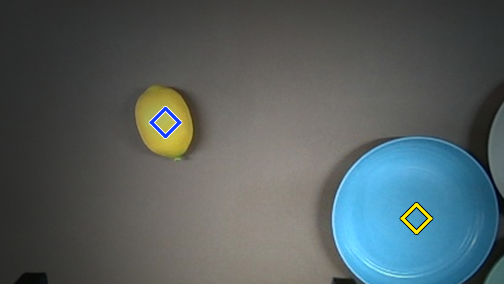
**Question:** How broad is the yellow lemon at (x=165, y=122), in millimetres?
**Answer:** 73 mm

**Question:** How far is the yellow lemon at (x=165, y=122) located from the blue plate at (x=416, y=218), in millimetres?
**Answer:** 328 mm

